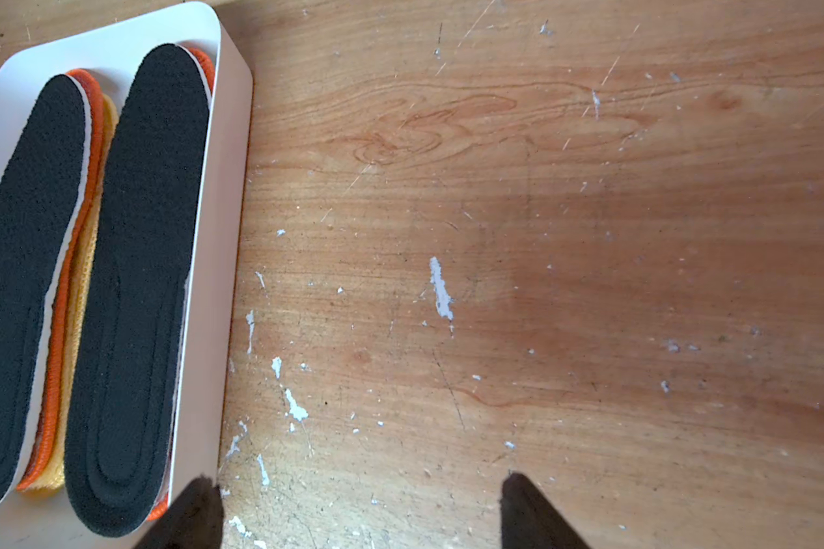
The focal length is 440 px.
(1) Which side of the frame should the arm head for if it wants to touch the white storage box at (30, 532): right or left?
a. right
b. left
Solution: b.
(2) To tap the black insole at (117, 445) on the edge farthest from the gripper, which edge should the gripper aim for, right or left as seen by the camera?
a. left
b. right
Solution: a.
(3) Is the horizontal gap from the black insole at (117, 445) to the right edge bigger than half the image width?
a. no
b. yes
Solution: b.
